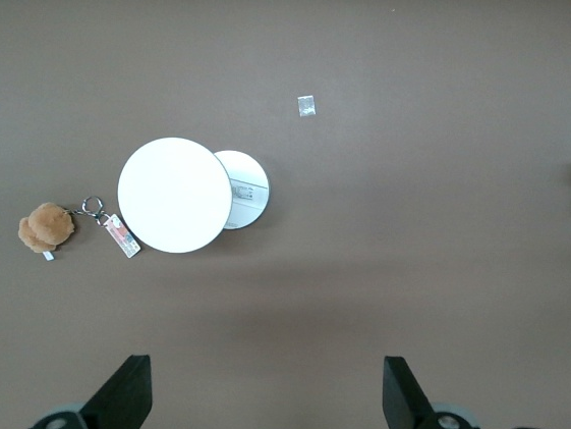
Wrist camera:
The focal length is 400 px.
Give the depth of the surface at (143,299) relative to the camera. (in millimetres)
644 mm

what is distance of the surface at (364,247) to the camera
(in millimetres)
629 mm

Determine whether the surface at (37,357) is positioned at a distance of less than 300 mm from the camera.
no

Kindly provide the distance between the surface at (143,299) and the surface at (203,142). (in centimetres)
27.2 cm

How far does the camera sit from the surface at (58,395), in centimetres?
66.3 cm

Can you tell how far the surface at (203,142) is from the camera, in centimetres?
61.6 cm

